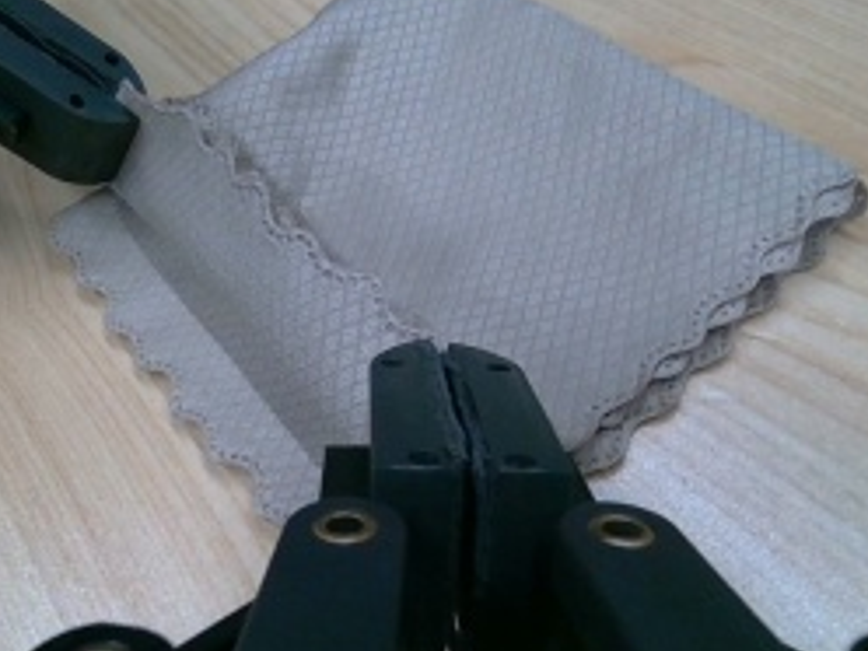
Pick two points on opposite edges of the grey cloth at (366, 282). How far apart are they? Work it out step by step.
True size ≈ 11.3 cm
Opposite edges: (207, 442), (605, 43)
Size in pixels = √((605 - 207)² + (442 - 43)²) = 564 px
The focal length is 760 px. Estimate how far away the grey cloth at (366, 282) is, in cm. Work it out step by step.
Distance = focal length × true size / size in pixels = 760 × 11.3 / 564 = 15.2 cm
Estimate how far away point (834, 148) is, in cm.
15.1
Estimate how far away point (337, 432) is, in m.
0.113
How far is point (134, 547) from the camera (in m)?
0.131
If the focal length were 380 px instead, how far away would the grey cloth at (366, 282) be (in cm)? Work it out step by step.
Distance = focal length × true size / size in pixels = 380 × 11.3 / 564 = 7.6 cm
